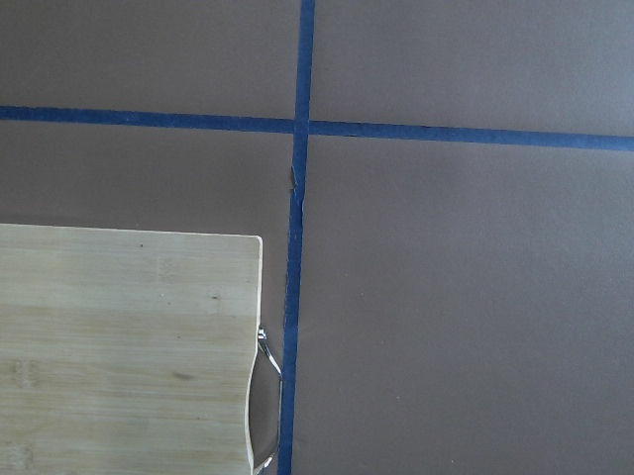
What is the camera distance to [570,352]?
1.102 ft

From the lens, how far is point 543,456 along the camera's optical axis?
336mm

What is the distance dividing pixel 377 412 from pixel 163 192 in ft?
0.727

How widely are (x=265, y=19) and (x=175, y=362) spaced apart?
0.250 metres

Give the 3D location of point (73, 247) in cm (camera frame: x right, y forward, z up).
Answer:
(-16.8, 31.4, -0.8)

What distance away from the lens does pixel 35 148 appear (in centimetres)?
32.5

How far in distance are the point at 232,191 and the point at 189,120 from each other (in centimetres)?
5.9

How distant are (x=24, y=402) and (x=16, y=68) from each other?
23.4 cm

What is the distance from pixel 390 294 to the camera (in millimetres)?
332

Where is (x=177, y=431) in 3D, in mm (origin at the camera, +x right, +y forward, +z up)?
(-97, 318, -136)

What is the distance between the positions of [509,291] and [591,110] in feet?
0.476

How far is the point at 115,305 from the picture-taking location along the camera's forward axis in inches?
12.39

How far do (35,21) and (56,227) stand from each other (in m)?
0.148

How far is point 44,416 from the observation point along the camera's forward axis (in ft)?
1.032

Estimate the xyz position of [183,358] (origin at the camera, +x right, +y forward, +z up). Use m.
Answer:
(-0.093, 0.316, -0.085)

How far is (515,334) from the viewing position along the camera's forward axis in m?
0.335

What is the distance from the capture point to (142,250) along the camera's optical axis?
12.41 inches

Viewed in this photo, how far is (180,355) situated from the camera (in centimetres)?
31.6
